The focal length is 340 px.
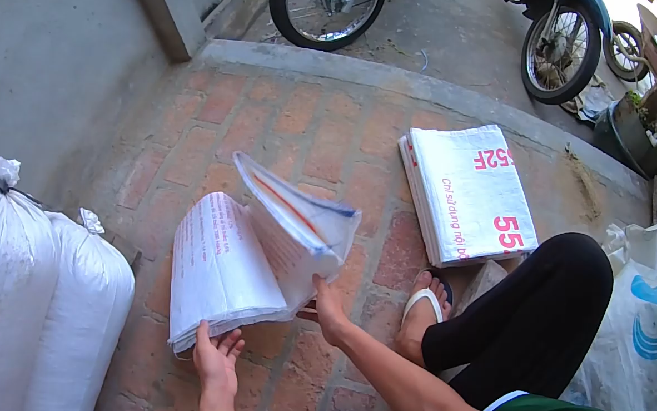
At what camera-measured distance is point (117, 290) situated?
54.9cm

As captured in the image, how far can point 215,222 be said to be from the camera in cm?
68.8

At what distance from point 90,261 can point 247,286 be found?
0.299m

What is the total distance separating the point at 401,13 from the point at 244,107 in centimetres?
112.8

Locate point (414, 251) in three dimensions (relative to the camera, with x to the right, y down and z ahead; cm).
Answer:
(20.4, 10.6, 78.7)

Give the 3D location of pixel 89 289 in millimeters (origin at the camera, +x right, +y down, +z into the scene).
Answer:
(-421, 143, 483)

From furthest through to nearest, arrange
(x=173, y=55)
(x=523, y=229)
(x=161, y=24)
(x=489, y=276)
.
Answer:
1. (x=173, y=55)
2. (x=161, y=24)
3. (x=523, y=229)
4. (x=489, y=276)

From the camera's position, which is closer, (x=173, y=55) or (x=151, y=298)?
(x=151, y=298)

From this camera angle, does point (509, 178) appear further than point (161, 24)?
No

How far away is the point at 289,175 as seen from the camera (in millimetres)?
865

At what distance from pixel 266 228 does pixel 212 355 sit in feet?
1.179

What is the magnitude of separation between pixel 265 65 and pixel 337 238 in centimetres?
71.4

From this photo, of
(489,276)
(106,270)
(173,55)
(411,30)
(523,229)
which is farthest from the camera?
(411,30)

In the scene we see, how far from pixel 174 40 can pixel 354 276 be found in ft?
3.089

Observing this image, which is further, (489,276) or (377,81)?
(377,81)

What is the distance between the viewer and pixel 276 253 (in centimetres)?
71.3

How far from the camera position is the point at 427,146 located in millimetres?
806

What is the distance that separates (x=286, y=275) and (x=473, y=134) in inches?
23.70

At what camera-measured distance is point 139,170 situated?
883 mm

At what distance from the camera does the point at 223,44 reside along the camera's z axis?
108.2cm

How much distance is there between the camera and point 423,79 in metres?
1.001

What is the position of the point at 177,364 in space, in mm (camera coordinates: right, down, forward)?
(-340, 362, 662)

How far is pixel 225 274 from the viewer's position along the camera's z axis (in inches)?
23.55
